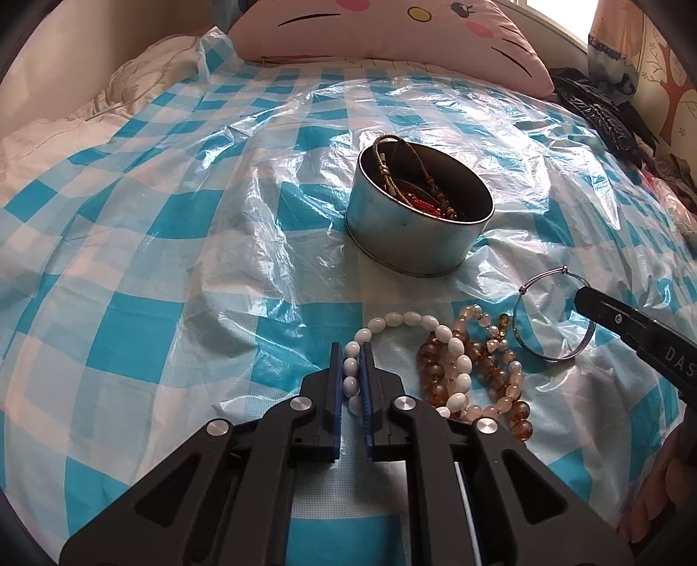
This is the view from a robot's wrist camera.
[INFO] the spot at pixel (407, 431) camera distance (centimetres): 7
[INFO] the spot at pixel (406, 261) distance to camera (centimetres): 16
[INFO] distant one of the spot at pixel (380, 418), the spot at pixel (123, 317): spot at pixel (123, 317)
[INFO] real distance the spot at pixel (407, 431) to the spot at pixel (406, 261) (centimetres): 11
[INFO] the spot at pixel (431, 251) minus the spot at pixel (506, 361) depth (centimetres): 3
[INFO] the spot at pixel (407, 297) camera range (centimetres): 16
[INFO] measured distance the spot at pixel (506, 361) to the spot at pixel (123, 317) (centimetres): 22
